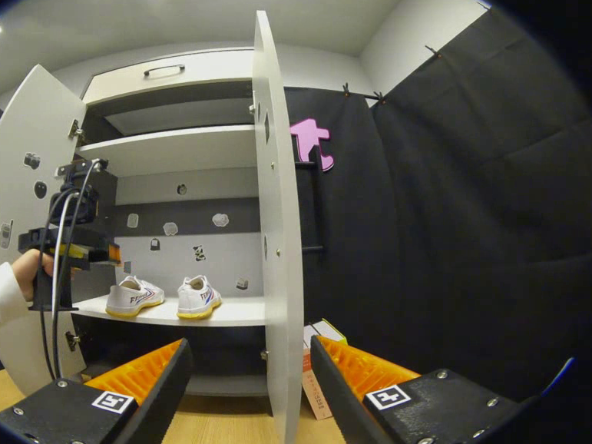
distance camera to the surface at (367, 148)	41.5 inches
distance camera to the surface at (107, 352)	18.1 inches
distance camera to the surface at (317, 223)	37.4 inches
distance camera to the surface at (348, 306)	35.9 inches
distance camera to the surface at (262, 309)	21.9 inches
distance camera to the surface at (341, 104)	43.6 inches
